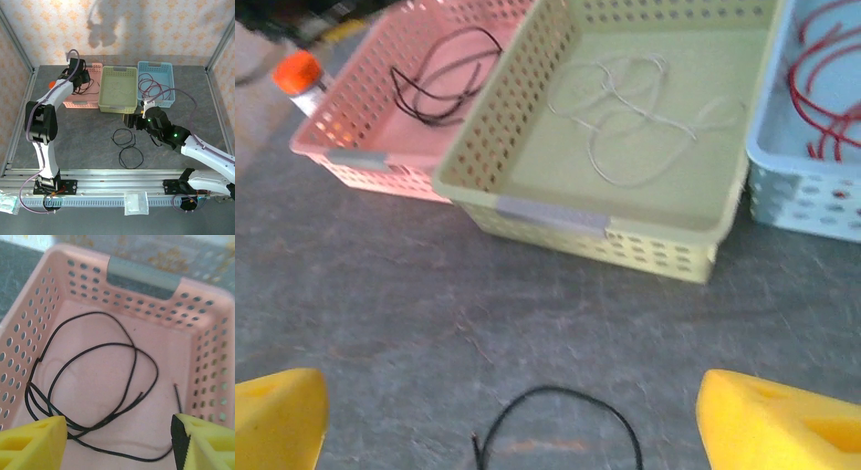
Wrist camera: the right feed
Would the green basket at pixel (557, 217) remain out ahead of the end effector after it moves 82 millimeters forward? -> yes
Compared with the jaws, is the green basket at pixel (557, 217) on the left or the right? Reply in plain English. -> It's right for the green basket at pixel (557, 217).
